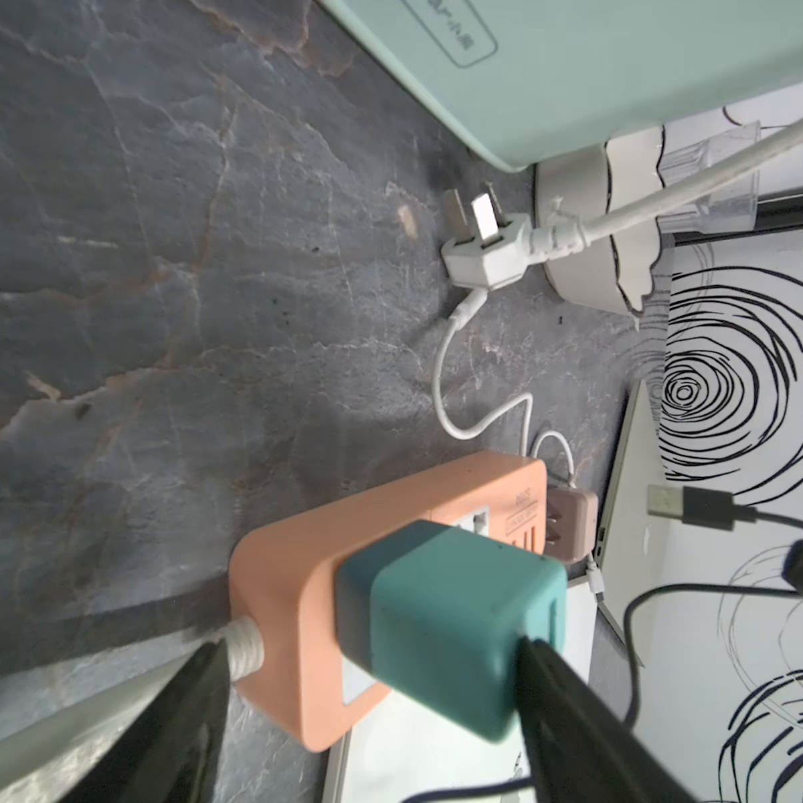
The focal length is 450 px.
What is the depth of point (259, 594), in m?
0.12
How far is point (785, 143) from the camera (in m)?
0.13
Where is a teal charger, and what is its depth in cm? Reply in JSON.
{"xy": [442, 595], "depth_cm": 9.9}
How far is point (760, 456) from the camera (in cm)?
58.8
